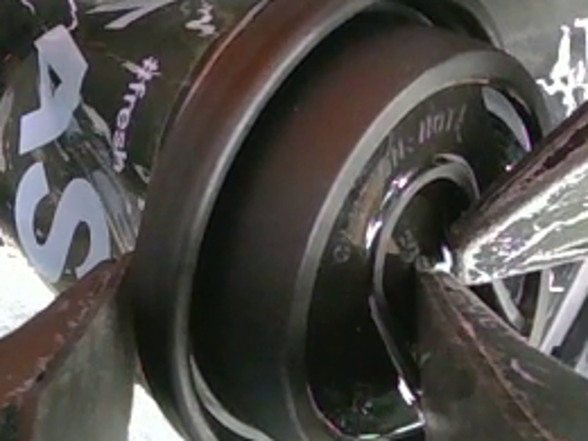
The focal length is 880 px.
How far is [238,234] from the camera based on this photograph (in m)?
0.119

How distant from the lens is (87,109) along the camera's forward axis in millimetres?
150

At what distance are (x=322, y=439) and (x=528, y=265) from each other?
0.047 m

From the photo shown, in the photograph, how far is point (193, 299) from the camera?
0.123 m

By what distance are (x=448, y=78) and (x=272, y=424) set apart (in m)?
0.056

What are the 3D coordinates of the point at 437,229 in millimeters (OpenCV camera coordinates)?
(23, 1, 142)

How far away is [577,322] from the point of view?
0.421 metres

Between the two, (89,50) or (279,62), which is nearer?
(279,62)

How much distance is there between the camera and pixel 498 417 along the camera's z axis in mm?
88

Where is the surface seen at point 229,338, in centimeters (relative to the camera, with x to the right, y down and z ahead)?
(-0.9, 1.6, 12.2)

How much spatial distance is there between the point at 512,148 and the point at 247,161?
0.054m

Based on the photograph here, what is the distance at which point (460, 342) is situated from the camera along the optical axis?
10.9 cm

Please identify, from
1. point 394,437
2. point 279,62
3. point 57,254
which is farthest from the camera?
point 57,254

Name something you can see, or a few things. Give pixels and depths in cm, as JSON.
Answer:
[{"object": "cup", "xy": [247, 191], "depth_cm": 12.0}]

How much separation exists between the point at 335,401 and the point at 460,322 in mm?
25

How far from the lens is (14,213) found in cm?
17.8

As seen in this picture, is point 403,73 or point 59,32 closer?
point 403,73

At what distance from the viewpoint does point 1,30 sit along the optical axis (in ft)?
0.633
